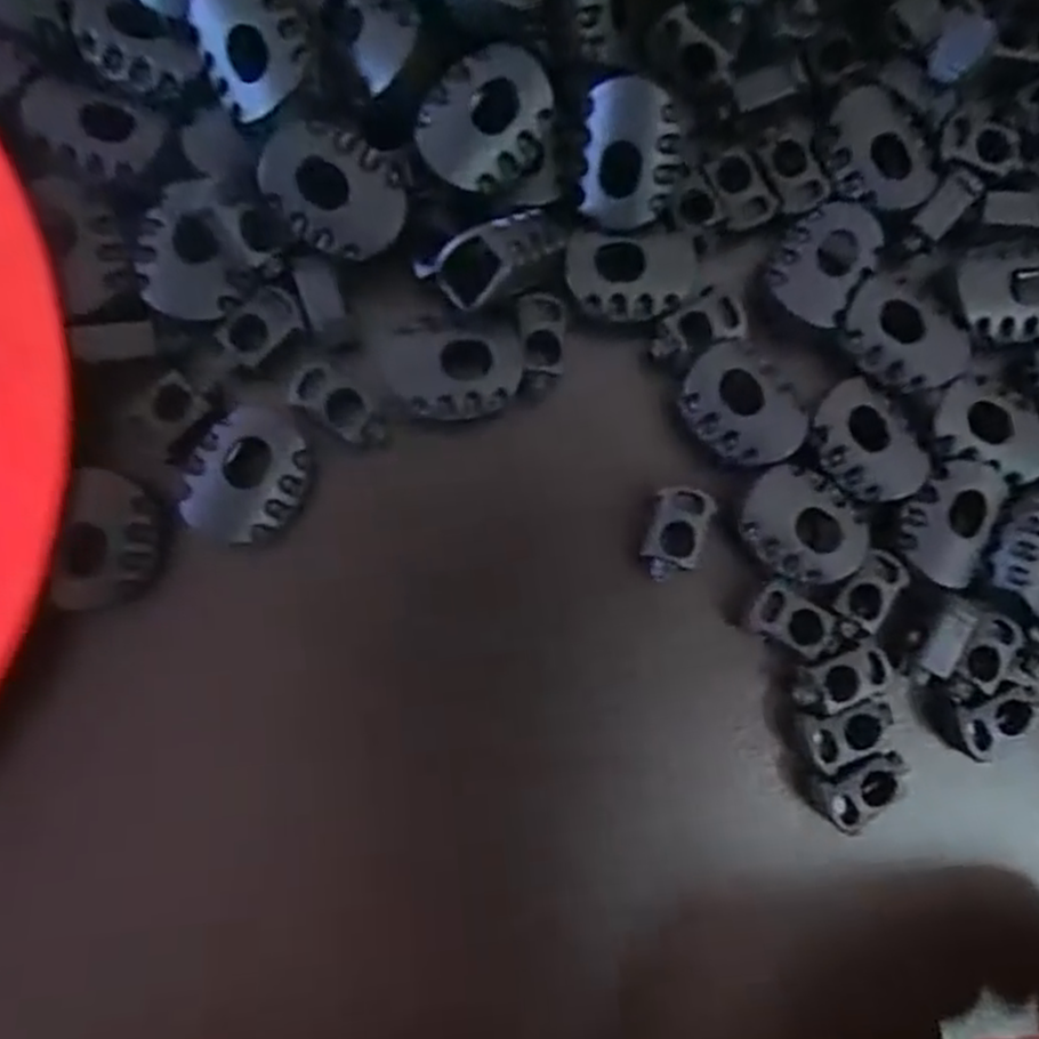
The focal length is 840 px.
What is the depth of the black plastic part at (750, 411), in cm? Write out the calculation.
Endpoints: (699, 355), (788, 458)
Real span ≈ 2.2 cm
Span in pixels = √((788 - 699)² + (458 - 355)²) = 136 px
Distance = focal length · real span / span in pixels = 840 · 2.2 / 136 = 13.6 cm
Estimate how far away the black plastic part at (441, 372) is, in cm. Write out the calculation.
Endpoints: (379, 369), (523, 371)
Real span ≈ 2.3 cm
Span in pixels = √((523 - 379)² + (371 - 369)²) = 144 px
Distance = focal length · real span / span in pixels = 840 · 2.3 / 144 = 13.4 cm
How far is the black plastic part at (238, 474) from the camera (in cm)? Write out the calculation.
Endpoints: (246, 404), (246, 545)
Real span ≈ 2.2 cm
Span in pixels = 545 - 404 = 141 px
Distance = focal length · real span / span in pixels = 840 · 2.2 / 141 = 13.1 cm
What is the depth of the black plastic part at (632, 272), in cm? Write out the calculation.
Endpoints: (564, 274), (699, 274)
Real span ≈ 2.2 cm
Span in pixels = 699 - 564 = 135 px
Distance = focal length · real span / span in pixels = 840 · 2.2 / 135 = 13.7 cm
